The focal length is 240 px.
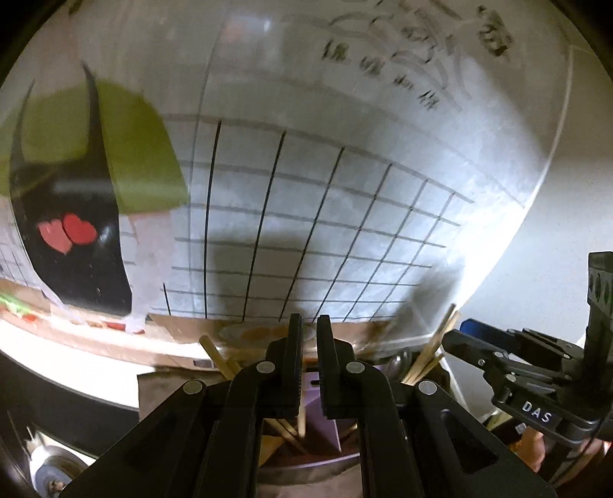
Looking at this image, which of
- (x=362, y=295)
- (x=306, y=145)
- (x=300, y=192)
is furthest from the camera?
(x=362, y=295)

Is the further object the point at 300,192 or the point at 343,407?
the point at 300,192

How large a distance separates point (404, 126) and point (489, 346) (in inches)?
6.51

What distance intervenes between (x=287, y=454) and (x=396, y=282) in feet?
0.730

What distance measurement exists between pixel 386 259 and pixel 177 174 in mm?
198

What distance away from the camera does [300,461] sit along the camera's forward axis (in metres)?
0.159

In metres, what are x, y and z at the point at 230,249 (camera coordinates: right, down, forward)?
(-0.061, -0.008, 0.181)

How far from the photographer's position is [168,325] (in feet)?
0.744

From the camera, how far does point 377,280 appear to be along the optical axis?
0.806 feet

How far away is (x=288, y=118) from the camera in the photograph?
12.6 cm

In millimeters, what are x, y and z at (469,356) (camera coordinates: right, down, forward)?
(112, 68, 125)

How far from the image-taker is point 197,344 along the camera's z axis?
255 millimetres

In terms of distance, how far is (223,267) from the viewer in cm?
19.1

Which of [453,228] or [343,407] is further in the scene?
[453,228]

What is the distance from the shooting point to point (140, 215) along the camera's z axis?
14.2 centimetres

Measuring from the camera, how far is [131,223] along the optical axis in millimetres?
143

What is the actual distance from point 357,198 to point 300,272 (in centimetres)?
8.4

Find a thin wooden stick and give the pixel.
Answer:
(302,421)
